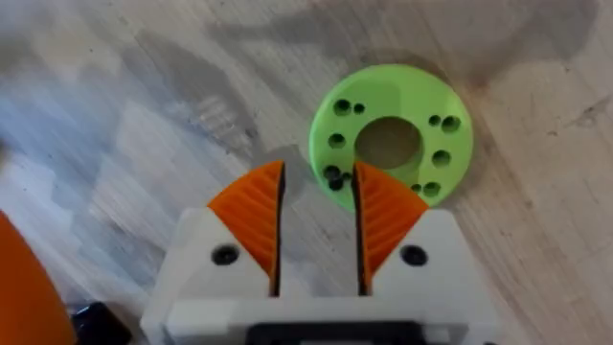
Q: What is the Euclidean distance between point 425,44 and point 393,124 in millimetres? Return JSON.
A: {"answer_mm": 47}
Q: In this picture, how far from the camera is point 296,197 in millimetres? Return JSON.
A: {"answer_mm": 235}
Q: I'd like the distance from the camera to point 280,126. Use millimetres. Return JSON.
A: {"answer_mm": 219}
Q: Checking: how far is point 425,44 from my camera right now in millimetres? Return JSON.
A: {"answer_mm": 193}
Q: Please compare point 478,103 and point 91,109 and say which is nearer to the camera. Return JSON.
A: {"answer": "point 478,103"}
